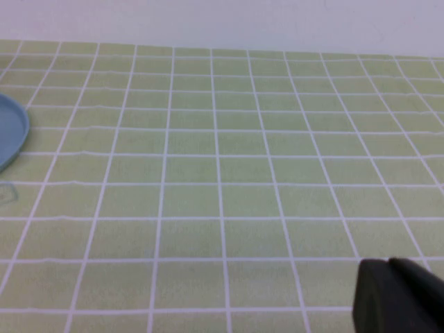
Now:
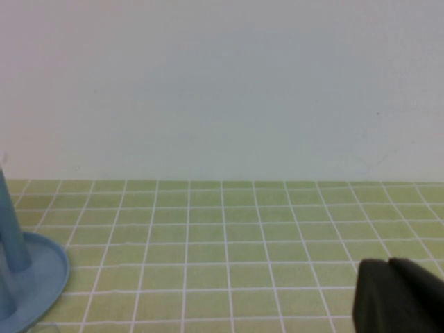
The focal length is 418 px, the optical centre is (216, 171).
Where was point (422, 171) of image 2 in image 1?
[440, 45]
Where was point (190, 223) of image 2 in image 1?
[173, 90]
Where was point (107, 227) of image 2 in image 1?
[76, 89]
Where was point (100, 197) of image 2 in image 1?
[69, 59]
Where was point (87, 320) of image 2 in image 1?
[50, 180]
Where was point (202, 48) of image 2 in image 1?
out of view
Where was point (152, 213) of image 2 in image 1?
[130, 78]
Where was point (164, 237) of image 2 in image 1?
[142, 102]
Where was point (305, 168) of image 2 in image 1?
[309, 36]
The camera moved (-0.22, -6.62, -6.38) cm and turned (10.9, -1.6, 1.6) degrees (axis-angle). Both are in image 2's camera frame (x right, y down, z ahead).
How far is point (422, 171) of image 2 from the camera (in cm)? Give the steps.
Match in image 1: (440, 45)
Lens distortion: small
Corrected for the turn = (440, 45) rotated by (-10.9, 1.6, -1.6) degrees = (444, 121)
Shift in y = 121 - 171 = -50 px
Pixels from centre = 121 - 171 = -50 px
Depth = (focal length * move down - pixels from centre * move ahead) / shift = (418 * (-6.62) - (-50) * (-6.38)) / (-50) = (-2767.16 - 319) / (-50) = -3086.16 / (-50) = 61.7 cm
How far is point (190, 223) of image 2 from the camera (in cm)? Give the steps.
Match in image 1: (173, 90)
Lens distortion: small
Corrected for the turn = (173, 90) rotated by (-10.9, 1.6, -1.6) degrees = (184, 172)
Shift in y = 172 - 223 = -51 px
Pixels from centre = 172 - 171 = 1 px
Depth = (focal length * move down - pixels from centre * move ahead) / shift = (418 * (-6.62) - 1 * (-6.38)) / (-51) = (-2767.16 - (-6.38)) / (-51) = -2760.78 / (-51) = 54.1 cm
